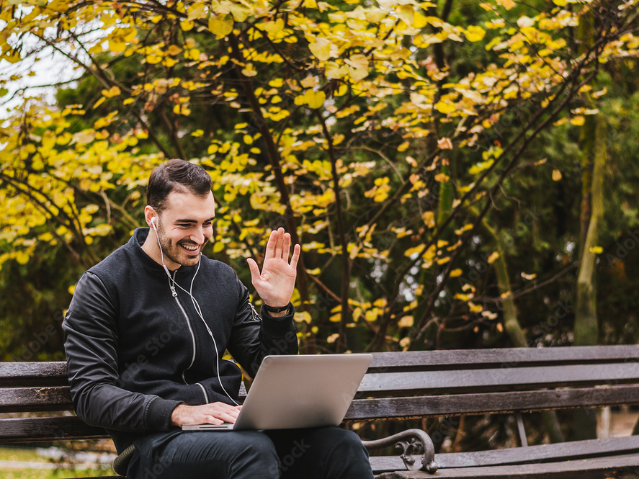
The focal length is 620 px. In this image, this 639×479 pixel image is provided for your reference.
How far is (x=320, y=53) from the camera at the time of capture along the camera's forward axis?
2.67m

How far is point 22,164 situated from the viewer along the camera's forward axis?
417 centimetres

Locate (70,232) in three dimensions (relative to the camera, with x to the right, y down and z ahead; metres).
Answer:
(-1.85, -0.05, 4.64)

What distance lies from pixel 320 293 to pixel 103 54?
269cm

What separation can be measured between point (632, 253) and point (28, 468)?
325 inches

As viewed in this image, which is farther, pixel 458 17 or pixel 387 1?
pixel 458 17

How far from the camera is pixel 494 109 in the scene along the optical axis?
400 cm

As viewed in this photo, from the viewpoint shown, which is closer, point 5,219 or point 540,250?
point 5,219

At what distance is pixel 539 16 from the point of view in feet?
12.7

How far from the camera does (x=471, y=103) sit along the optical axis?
11.6ft

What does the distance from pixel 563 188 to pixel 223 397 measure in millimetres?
5127

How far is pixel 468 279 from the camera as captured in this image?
6.38 metres

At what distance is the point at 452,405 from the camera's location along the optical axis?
3.20 m

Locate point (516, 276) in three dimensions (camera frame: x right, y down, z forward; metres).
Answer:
(2.11, 0.39, 6.62)

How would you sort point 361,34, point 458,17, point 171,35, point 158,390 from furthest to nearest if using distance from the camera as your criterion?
point 458,17
point 171,35
point 361,34
point 158,390

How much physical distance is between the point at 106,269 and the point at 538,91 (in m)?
2.97

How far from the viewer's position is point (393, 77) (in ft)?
18.6

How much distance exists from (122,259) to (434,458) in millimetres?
1579

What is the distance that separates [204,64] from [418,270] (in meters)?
3.12

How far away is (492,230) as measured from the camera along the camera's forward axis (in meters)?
5.50

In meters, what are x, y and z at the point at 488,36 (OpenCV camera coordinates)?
(1.57, -1.89, 5.74)

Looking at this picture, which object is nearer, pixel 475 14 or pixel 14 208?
pixel 14 208

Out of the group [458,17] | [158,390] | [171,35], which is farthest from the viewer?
[458,17]
